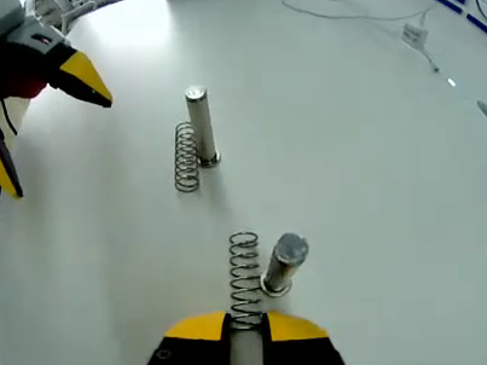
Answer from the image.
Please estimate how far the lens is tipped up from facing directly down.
34 deg

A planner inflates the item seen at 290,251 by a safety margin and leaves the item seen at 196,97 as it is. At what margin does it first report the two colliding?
8.3 cm

